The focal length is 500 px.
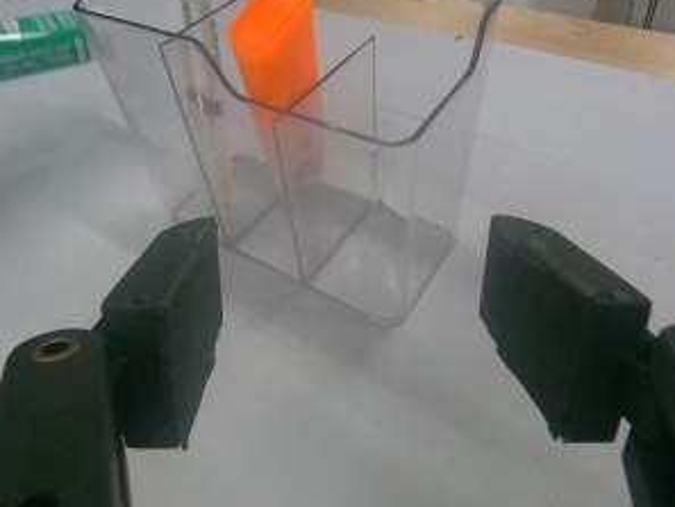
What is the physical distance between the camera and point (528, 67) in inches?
12.17

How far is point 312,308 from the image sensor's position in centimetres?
20.0

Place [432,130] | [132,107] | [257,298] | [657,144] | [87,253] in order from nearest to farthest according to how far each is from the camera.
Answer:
[432,130], [132,107], [257,298], [87,253], [657,144]

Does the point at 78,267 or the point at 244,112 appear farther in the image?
the point at 78,267

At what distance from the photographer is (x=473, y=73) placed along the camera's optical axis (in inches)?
5.73

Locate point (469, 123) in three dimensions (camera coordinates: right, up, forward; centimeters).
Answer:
(4.3, 4.2, 16.3)

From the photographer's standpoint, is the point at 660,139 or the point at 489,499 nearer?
the point at 489,499

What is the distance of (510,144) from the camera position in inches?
10.27

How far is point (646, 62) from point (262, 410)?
13.58 inches

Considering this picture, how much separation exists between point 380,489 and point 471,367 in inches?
2.14

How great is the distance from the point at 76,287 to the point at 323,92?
14.1 cm

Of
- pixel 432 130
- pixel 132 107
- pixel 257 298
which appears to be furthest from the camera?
pixel 257 298

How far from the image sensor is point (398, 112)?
19.5 cm

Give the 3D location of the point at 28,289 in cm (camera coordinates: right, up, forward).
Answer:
(-13.8, -1.6, 21.4)

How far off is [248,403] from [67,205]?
0.503 ft

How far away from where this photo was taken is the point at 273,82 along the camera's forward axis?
0.146 metres

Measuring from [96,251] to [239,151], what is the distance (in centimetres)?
10.9

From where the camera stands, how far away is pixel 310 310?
19.9 cm

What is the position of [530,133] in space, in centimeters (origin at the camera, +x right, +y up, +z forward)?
(10.2, 6.4, 26.6)

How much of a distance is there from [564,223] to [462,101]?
103 mm

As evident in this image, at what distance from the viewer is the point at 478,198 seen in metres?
0.237

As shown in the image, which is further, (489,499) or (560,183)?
(560,183)

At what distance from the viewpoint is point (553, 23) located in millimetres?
384
